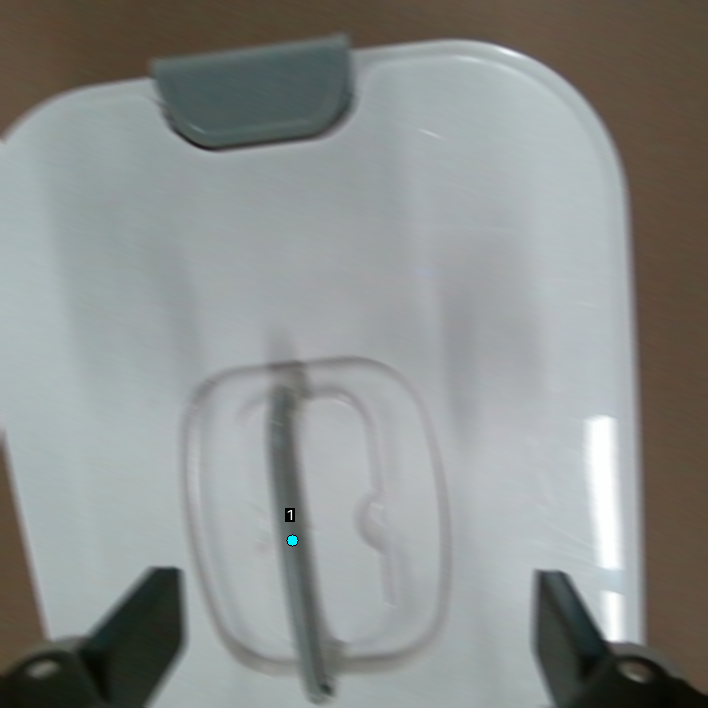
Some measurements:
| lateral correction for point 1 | left: 1.1 inches |
